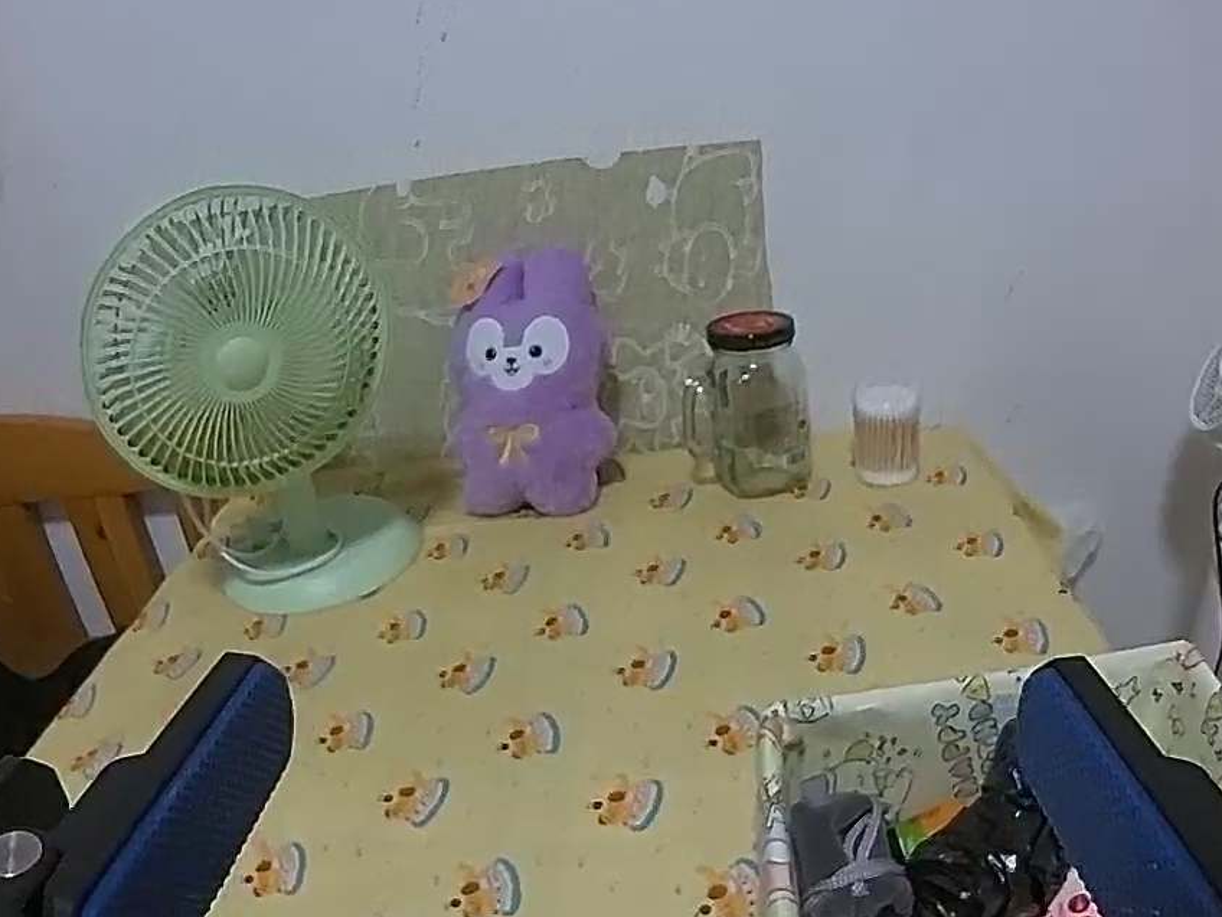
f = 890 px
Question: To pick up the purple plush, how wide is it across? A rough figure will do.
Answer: 122 mm

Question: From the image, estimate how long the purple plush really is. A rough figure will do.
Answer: 221 mm

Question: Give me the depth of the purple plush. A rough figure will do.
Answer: 721 mm

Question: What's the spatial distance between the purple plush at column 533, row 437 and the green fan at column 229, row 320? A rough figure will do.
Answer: 276 mm

